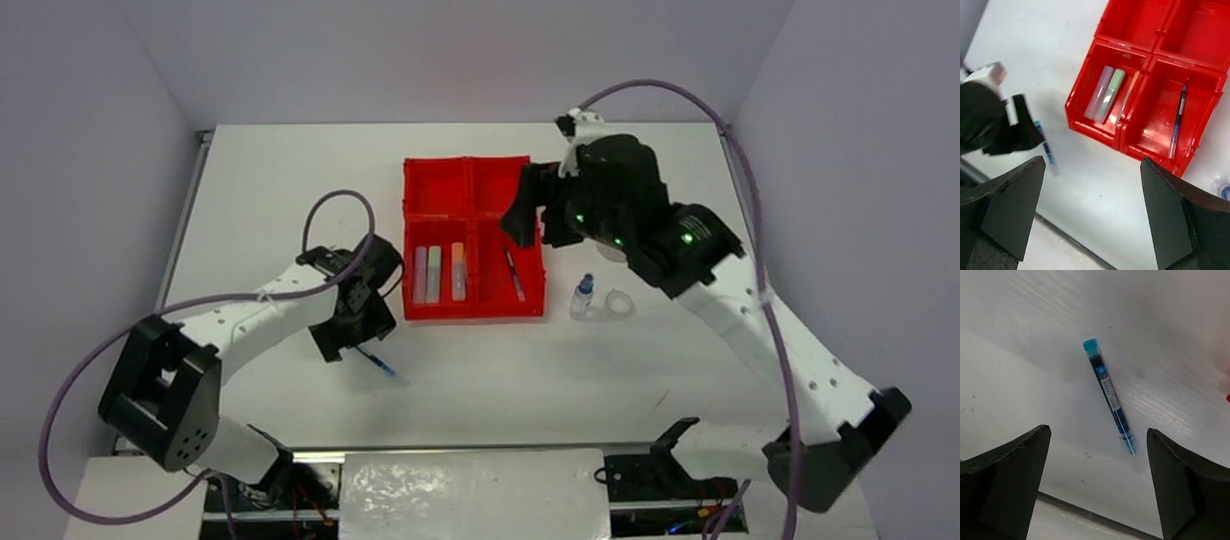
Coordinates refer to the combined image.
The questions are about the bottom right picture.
> How far do the arm's fingertips sit from the blue-capped pen at [1110, 397]?
4.2 centimeters.
